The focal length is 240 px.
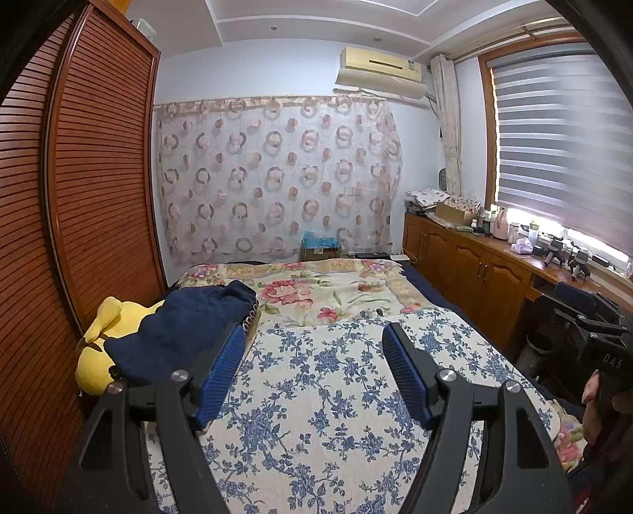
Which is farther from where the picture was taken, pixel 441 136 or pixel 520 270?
pixel 441 136

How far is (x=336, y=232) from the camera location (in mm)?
2250

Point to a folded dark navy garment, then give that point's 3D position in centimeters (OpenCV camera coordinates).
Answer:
(177,332), at (-20.8, 10.6, 31.4)

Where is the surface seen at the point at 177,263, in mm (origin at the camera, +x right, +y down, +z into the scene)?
(-1333, 9, 2097)

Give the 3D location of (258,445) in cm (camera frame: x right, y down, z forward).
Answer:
(-7.6, 24.8, 25.5)

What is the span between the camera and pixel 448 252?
1.697m

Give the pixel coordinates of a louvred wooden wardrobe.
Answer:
[79,197]

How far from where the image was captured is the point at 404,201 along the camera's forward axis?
7.425 feet

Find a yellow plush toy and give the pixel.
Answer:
(95, 352)

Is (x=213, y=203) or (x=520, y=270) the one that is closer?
(x=520, y=270)

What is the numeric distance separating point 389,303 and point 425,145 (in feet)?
6.117

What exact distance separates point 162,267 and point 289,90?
5.821 feet

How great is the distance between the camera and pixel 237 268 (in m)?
1.462

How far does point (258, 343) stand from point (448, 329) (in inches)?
16.75

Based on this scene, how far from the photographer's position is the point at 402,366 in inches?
3.32

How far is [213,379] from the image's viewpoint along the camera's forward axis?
0.244 ft

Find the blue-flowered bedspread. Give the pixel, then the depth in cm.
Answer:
(324, 403), 33.1 cm

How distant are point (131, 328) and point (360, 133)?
2.195 metres

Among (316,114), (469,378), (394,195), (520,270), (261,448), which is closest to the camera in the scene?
(261,448)

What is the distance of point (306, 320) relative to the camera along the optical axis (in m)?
0.999

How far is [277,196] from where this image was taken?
2.066 meters
